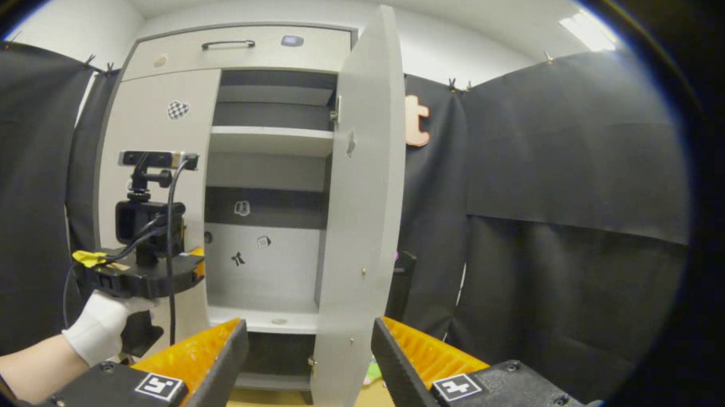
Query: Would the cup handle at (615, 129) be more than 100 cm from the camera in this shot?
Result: I can't spot any cup handle.
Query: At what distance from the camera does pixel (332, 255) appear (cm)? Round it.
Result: 41 cm
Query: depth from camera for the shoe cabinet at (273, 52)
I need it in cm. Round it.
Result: 42 cm
